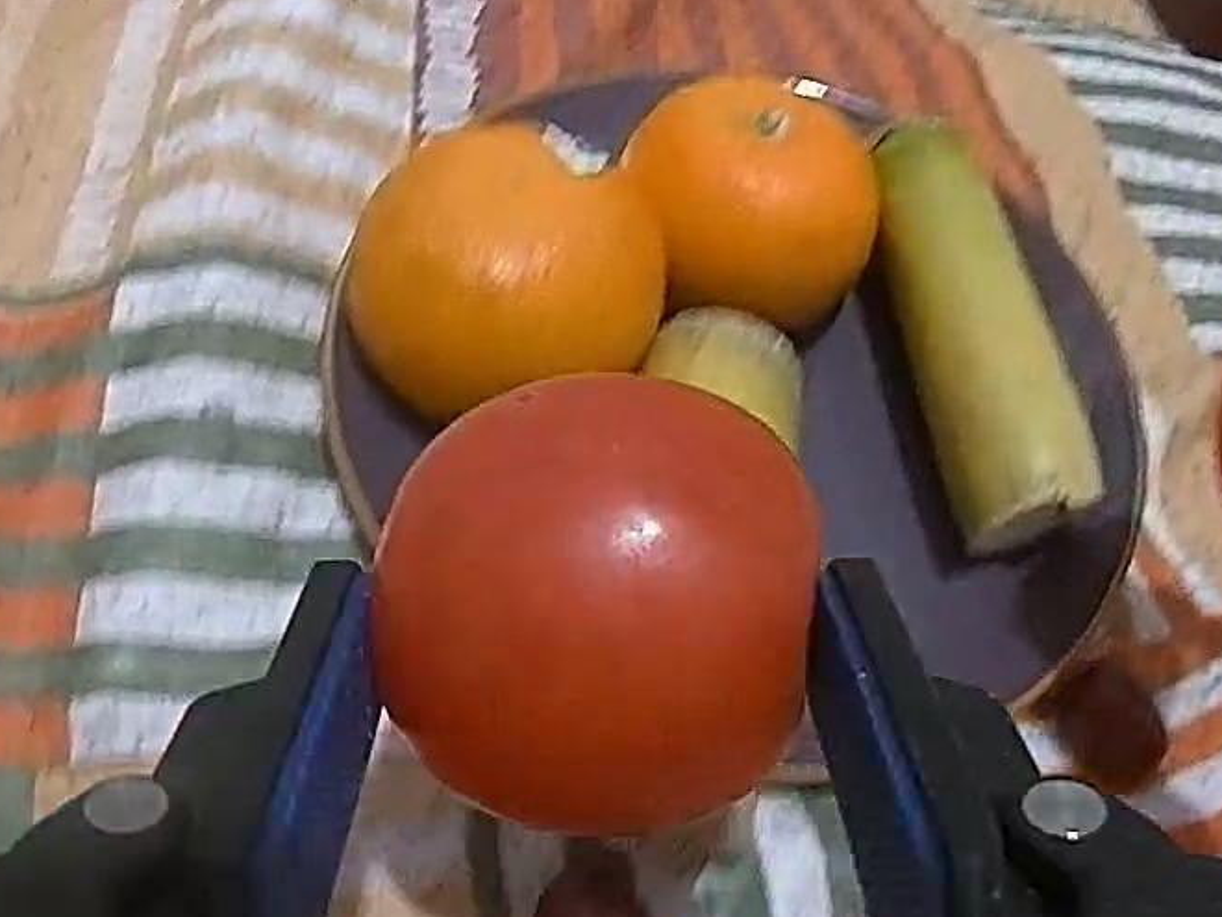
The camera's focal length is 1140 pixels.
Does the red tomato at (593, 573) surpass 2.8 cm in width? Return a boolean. True
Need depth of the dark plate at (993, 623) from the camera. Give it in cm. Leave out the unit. 23
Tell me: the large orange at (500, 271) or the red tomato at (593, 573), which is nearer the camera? red tomato
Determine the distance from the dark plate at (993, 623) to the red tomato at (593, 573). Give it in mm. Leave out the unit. 160
